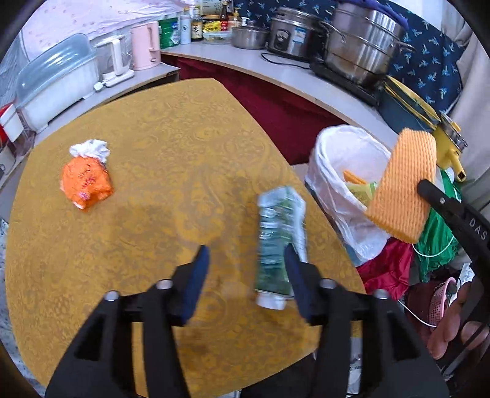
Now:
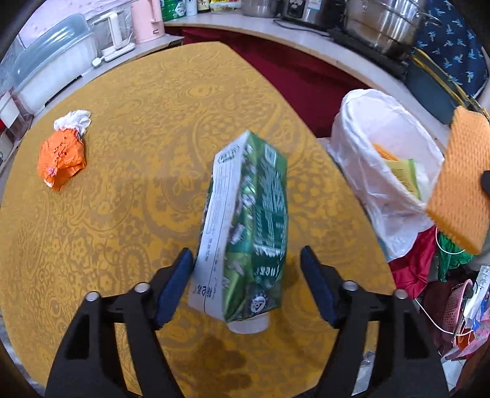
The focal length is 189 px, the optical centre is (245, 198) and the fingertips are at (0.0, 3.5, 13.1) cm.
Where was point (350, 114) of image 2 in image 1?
[322, 151]
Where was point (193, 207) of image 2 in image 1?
[212, 227]
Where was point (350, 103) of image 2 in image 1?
[323, 141]
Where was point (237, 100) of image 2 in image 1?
[236, 144]
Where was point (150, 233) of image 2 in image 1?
[181, 246]
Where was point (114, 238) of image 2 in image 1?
[151, 251]
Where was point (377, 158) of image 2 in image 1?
[341, 186]
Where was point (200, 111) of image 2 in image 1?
[208, 153]
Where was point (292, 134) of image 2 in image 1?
[278, 171]
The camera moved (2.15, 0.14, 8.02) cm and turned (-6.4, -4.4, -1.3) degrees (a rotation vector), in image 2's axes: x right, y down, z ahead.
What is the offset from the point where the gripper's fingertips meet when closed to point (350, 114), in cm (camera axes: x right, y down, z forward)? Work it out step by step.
In image 1: (322, 151)
Lens distortion: too large to triangulate
Depth ≈ 21.7 cm
Right of the camera ≈ 14.8 cm
Down from the camera ≈ -11.8 cm
From the fingertips = (right, down, depth) − fingertips = (14.8, -11.8, 21.7) − (0.0, 3.5, 13.1) = (14.8, -15.3, 8.6) cm
If I closed now, would that point be between the fingertips? no
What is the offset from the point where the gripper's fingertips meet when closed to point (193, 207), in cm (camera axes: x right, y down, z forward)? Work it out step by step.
In image 1: (212, 227)
Lens distortion: small
Without the rotation = (212, 227) rotated by (6.4, 4.4, 1.3) degrees = (227, 205)
Parallax in x = 227 − 193 = 34 px
Pixels from centre = 227 − 245 = -18 px
Depth = (focal length × move right − pixels from centre × move ahead) ÷ parallax = (189 × 2.15 − (-18) × 8.02) ÷ 34 = (406.35 − (-144.36)) ÷ 34 = 550.71 ÷ 34 = 16.2 cm
Right of the camera ≈ -4.7 cm
Down from the camera ≈ 0.8 cm
From the fingertips = (right, down, depth) − fingertips = (-4.7, 0.8, 16.2) − (0.0, 3.5, 13.1) = (-4.7, -2.7, 3.1) cm
If I closed now, would that point be between the fingertips? no
